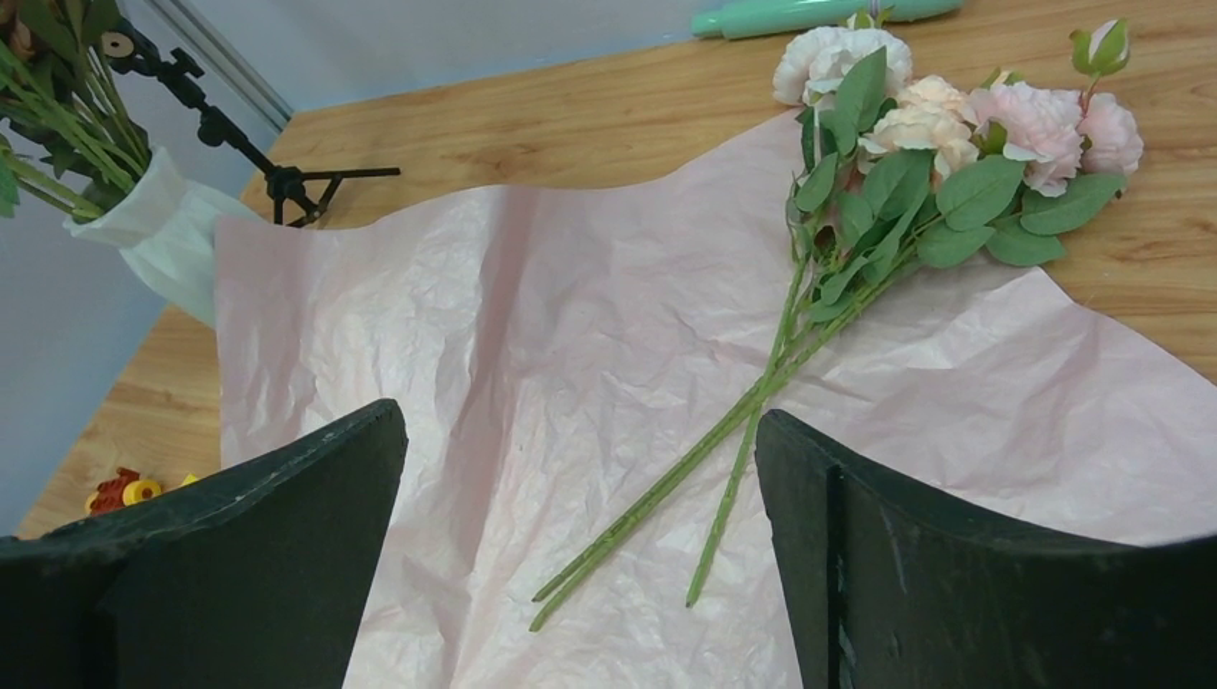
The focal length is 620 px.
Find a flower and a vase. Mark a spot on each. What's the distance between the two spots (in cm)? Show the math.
Flower: pixel (1108, 122), depth ≈ 35.4 cm
Vase: pixel (158, 226), depth ≈ 35.5 cm
Difference across the image ≈ 55.6 cm
Depth difference = 35.5 - 35.4 = 0.1 cm
Straight-line distance = √(difference across the image² + depth difference²) = √(55.6² + 0.1²) = 55.6 cm
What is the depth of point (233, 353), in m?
0.378
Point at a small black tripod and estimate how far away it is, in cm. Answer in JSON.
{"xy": [132, 53], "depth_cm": 51.4}
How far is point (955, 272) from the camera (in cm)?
38.5
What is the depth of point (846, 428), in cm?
36.2
